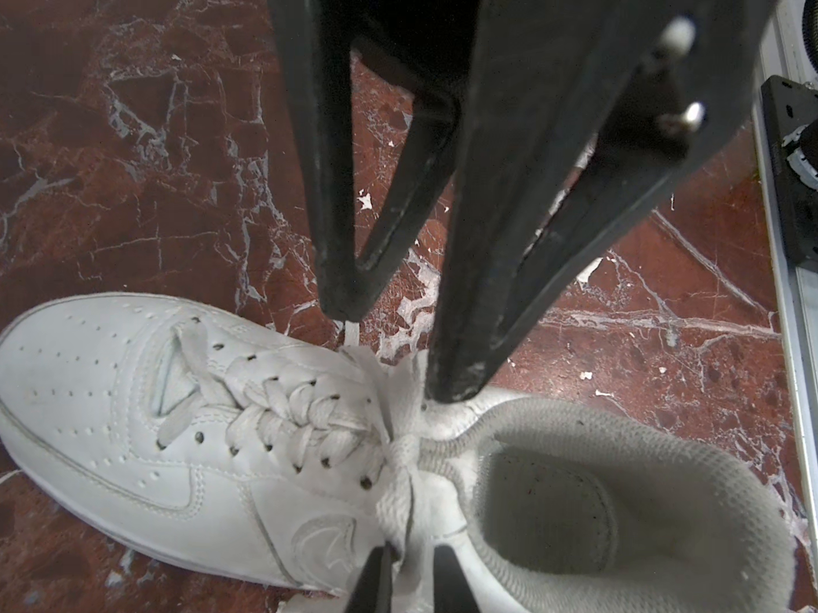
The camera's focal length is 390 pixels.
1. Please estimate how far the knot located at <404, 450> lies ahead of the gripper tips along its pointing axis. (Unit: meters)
0.018 meters.
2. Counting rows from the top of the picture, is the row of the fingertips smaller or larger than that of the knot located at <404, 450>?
Larger.
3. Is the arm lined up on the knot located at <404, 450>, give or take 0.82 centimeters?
Nope.
